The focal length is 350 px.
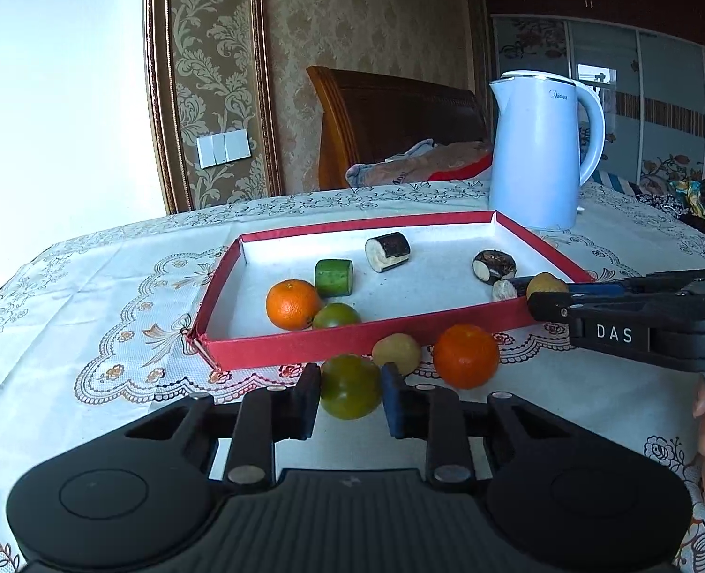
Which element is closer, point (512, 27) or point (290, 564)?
point (290, 564)

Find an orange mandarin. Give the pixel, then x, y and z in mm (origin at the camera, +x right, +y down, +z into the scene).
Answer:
(291, 304), at (-45, 13, 262)

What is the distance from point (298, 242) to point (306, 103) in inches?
40.61

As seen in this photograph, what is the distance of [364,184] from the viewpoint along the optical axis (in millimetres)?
1185

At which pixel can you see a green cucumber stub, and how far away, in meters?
(333, 278), 0.304 meters

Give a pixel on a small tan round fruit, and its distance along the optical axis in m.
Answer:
(396, 353), 0.217 m

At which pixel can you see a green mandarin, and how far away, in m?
[336, 315], 0.241 m

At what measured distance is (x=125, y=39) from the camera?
59.1 cm

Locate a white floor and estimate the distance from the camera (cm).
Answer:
(340, 447), 18.0 cm

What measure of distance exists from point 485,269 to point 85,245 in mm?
699

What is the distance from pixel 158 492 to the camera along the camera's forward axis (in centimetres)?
4.9

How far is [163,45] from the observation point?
0.663 m

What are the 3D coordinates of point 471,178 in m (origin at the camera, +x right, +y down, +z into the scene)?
(0.492, -0.446, 1.350)

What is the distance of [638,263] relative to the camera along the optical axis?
34.5 centimetres

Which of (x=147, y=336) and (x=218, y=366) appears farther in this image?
(x=147, y=336)

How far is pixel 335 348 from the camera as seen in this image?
237 mm

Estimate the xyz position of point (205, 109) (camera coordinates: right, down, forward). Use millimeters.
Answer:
(-417, -502, 843)

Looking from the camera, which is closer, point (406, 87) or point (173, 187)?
point (173, 187)

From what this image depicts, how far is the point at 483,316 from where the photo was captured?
9.51 inches

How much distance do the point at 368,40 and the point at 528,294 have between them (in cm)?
163.3

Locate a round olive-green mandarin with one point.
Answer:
[350, 388]

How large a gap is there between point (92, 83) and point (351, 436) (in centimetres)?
97.7

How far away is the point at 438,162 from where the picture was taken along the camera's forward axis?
53.73 inches
